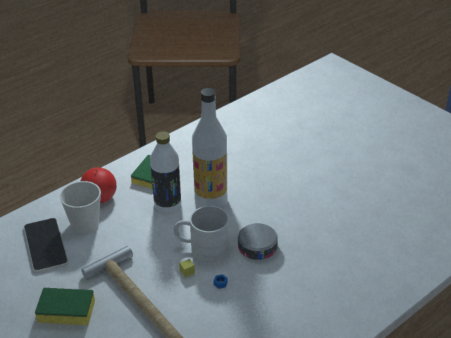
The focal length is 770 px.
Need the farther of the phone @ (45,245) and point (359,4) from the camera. point (359,4)
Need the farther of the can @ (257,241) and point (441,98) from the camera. point (441,98)
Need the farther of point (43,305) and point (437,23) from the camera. point (437,23)
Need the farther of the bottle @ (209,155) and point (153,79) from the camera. point (153,79)
